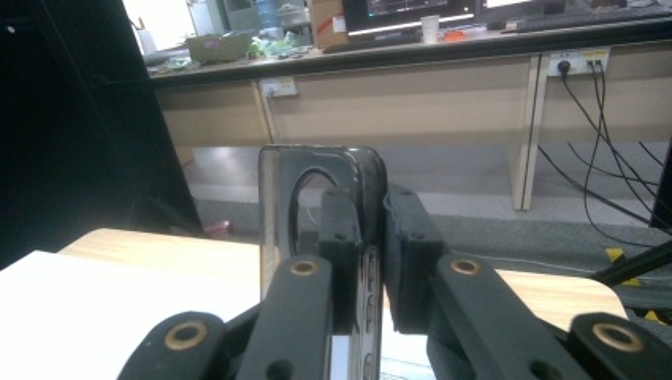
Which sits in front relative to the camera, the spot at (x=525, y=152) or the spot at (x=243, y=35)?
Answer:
The spot at (x=525, y=152)
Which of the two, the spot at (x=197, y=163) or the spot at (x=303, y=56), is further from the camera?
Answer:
The spot at (x=197, y=163)
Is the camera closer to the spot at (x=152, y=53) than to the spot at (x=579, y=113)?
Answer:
No
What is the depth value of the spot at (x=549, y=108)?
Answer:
1.32m
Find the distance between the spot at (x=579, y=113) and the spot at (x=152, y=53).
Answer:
2.20m
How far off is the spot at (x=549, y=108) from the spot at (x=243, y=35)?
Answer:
1.51m
